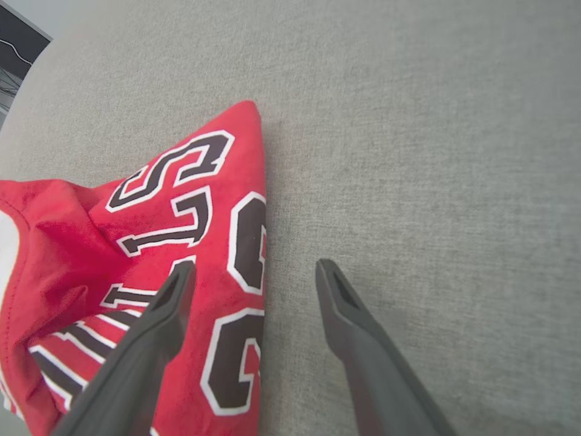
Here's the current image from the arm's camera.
Question: What's the depth to the lettering at [180, 200]?
1) 1.1 inches
2) 4.9 inches
3) 2.3 inches
Answer: 2

Question: Compute the depth of pixel [290, 179] in camera coordinates.
1) 0.7 inches
2) 5.4 inches
3) 2.7 inches
4) 1.4 inches
Answer: 2

Question: How far into the scene is pixel [578, 360], counting from the camera?
1) 3.4 inches
2) 5.3 inches
Answer: 1

Question: Let me know whether pixel [563, 171] is farther from the camera than 2 inches.
1) No
2) Yes
Answer: 2

Question: I'm wondering how far pixel [356, 141] is from the lettering at [180, 200].
1) 6.6 inches
2) 3.1 inches
Answer: 2

Question: Estimate depth: pixel [356, 141].
1) 1.2 inches
2) 10.2 inches
3) 5.1 inches
4) 2.5 inches
Answer: 3

Question: How far is pixel [359, 129] from me, looking through this camera?
1) 5.1 inches
2) 2.6 inches
3) 1.3 inches
Answer: 1

Question: Depth estimate for pixel [538, 215], please.
1) 2.0 inches
2) 3.9 inches
3) 0.6 inches
4) 1.1 inches
Answer: 2

